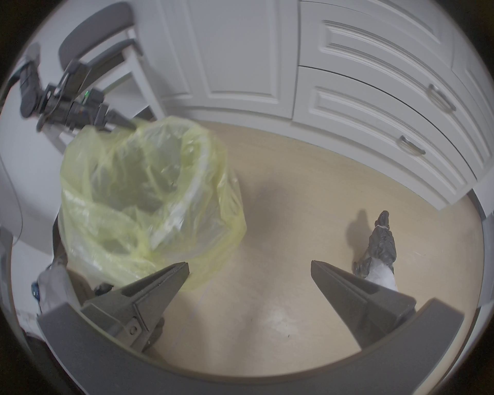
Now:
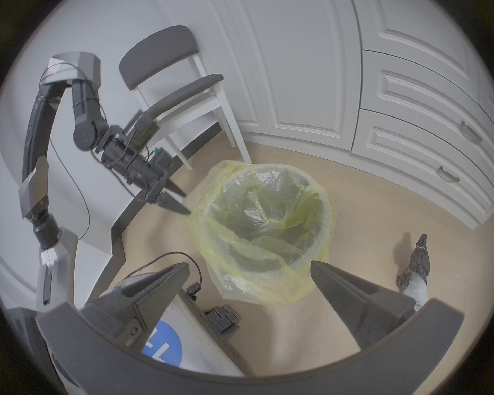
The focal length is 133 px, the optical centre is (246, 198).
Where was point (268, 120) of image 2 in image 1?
[201, 90]
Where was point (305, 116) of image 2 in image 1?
[238, 80]
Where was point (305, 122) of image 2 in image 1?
[239, 88]
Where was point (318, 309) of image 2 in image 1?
[252, 306]
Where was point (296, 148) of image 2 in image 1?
[233, 120]
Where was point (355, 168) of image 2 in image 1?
[299, 139]
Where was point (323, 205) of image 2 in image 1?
[200, 160]
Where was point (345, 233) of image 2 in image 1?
[282, 210]
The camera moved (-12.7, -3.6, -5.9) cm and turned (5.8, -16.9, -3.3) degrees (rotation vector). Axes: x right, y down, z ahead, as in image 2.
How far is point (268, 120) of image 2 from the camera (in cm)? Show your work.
Same point in image 1: (201, 90)
Lens distortion: too large to triangulate
Estimated depth ≈ 58.2 cm
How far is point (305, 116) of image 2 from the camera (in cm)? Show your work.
Same point in image 1: (238, 80)
Lens distortion: too large to triangulate
Estimated depth ≈ 44.8 cm
